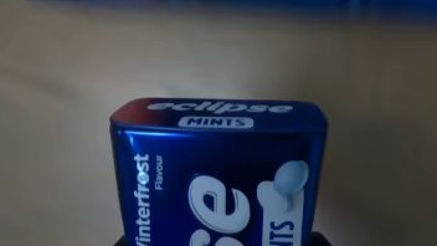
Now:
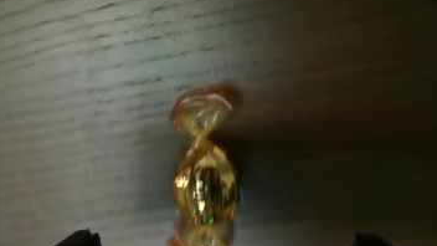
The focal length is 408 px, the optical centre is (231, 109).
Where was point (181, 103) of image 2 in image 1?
out of view
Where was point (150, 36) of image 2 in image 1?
out of view
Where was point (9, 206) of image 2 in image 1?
out of view
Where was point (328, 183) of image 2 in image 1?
out of view
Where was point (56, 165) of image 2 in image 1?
out of view
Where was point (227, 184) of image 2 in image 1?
out of view
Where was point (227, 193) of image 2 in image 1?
out of view
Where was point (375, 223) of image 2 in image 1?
out of view
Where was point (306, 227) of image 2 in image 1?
out of view
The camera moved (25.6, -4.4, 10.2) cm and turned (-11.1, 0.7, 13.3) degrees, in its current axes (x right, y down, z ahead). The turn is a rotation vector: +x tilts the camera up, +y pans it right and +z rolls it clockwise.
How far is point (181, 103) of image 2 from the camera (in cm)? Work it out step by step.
In image 1: out of view, so can't triangulate
Depth by eye ~ 12.8 cm
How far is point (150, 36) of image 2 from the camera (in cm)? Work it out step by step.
In image 1: out of view, so can't triangulate
Depth by eye ~ 12.5 cm
